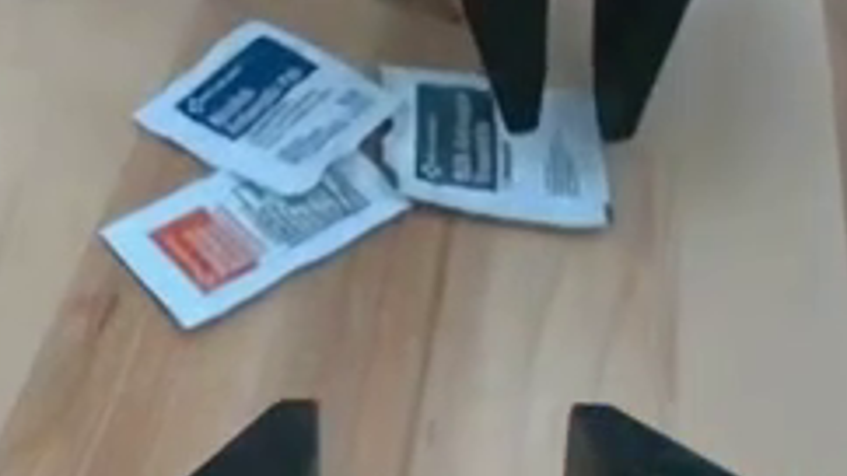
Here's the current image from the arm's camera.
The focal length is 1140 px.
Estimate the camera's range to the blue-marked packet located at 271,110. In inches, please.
11.0 inches from the camera.
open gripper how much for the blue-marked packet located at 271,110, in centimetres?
My estimate is 4.5 centimetres.
